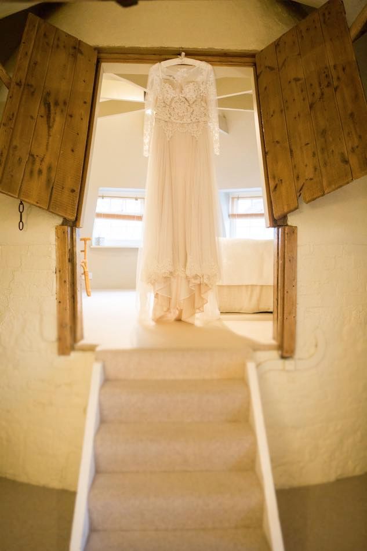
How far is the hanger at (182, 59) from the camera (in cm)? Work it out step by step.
Edges: (160, 63), (200, 61)
Physical size: about 27.0 cm
Apparent size = sqrt((200 - 160)^2 + (63 - 61)^2) = 40 px
Focal length: about 350 px
Distance from the camera = focal length * physical size / apparent size = 350 * 27.0 / 40 = 236.2 cm
